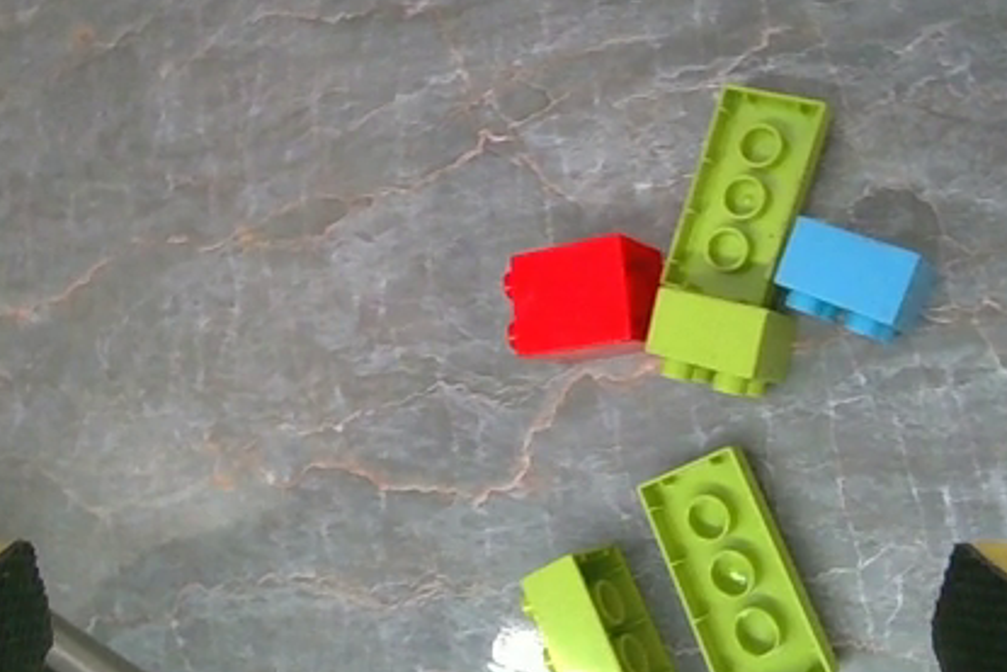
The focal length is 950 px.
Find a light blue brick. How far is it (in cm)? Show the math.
Pixel: (867, 285)
Endpoints: (838, 321), (868, 239)
Apparent size = sqrt((868 - 838)**2 + (321 - 239)**2) = 87 px
Physical size ~ 2.3 cm
Depth = focal length * physical size / apparent size = 950 * 2.3 / 87 = 25.1 cm
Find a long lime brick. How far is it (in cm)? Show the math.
Pixel: (763, 139)
Endpoints: (695, 178), (797, 210)
Apparent size = sqrt((797 - 695)**2 + (210 - 178)**2) = 107 px
Physical size ~ 3.3 cm
Depth = focal length * physical size / apparent size = 950 * 3.3 / 107 = 29.3 cm
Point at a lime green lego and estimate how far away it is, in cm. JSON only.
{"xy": [763, 644], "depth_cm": 25.7}
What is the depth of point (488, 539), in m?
0.317
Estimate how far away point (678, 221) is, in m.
0.302
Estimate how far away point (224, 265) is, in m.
0.410
